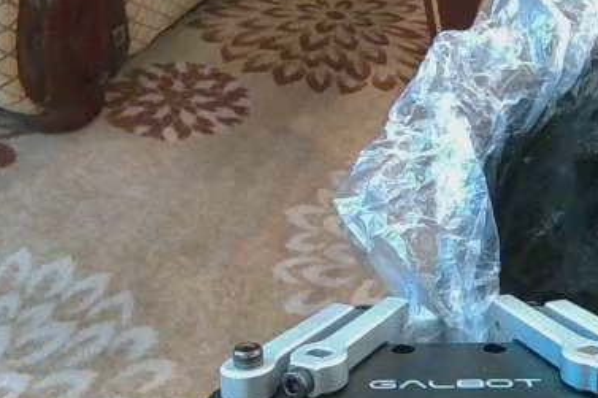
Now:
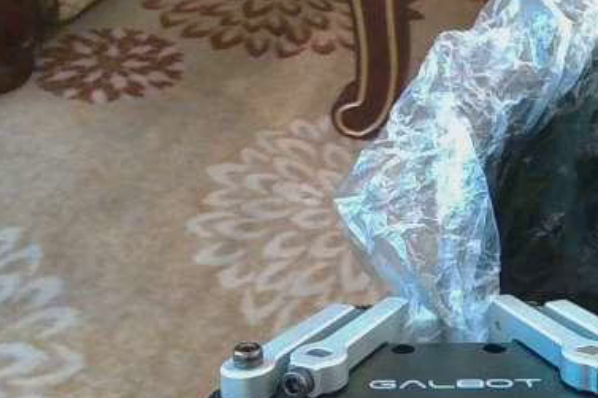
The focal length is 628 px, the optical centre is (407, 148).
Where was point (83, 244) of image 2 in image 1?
[172, 291]
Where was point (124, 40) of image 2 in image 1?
[188, 74]
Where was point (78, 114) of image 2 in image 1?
[152, 153]
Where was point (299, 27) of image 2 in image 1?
[358, 62]
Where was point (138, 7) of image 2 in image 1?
[198, 39]
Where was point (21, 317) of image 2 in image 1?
[120, 370]
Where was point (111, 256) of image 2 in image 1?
[202, 303]
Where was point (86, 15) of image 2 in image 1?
[150, 48]
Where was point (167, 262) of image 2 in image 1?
[258, 311]
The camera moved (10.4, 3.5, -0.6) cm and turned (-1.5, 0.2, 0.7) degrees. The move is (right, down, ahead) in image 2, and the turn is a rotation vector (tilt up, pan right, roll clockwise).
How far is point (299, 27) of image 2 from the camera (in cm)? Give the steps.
Same point in image 1: (358, 62)
Lens distortion: small
Corrected for the turn = (358, 62) rotated by (1.5, -0.2, -0.7) degrees = (354, 46)
Disparity in x = 354 - 299 = 55 px
Pixels from centre = 354 - 407 = -53 px
Depth = (focal length * move right - pixels from centre * move ahead) / disparity = (628 * 10.4 - (-53) * (-0.6)) / 55 = (6531.2 - 31.8) / 55 = 6499.4 / 55 = 118.2 cm
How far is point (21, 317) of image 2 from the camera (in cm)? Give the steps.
Same point in image 1: (120, 370)
Lens distortion: small
Corrected for the turn = (120, 370) rotated by (1.5, -0.2, -0.7) degrees = (123, 355)
Disparity in x = 123 - 21 = 102 px
Pixels from centre = 123 - 407 = -284 px
Depth = (focal length * move right - pixels from centre * move ahead) / disparity = (628 * 10.4 - (-284) * (-0.6)) / 102 = (6531.2 - 170.4) / 102 = 6360.8 / 102 = 62.4 cm
